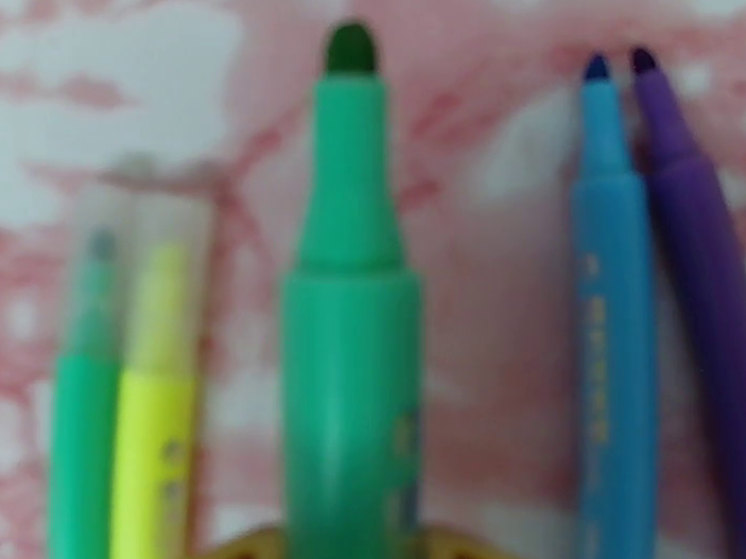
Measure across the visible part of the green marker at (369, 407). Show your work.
Actual span: about 1.4 cm
Edge pixels: (282, 407), (419, 407)
Span in pixels = 419 - 282 = 137 px
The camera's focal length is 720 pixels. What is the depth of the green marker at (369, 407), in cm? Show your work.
Distance from the camera = focal length * actual span / span in pixels = 720 * 1.4 / 137 = 7.4 cm
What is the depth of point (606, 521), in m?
0.116
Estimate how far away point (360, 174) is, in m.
0.073
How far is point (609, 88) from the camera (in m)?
0.131
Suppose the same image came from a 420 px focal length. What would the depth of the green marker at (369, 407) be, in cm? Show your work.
Distance from the camera = focal length * actual span / span in pixels = 420 * 1.4 / 137 = 4.3 cm
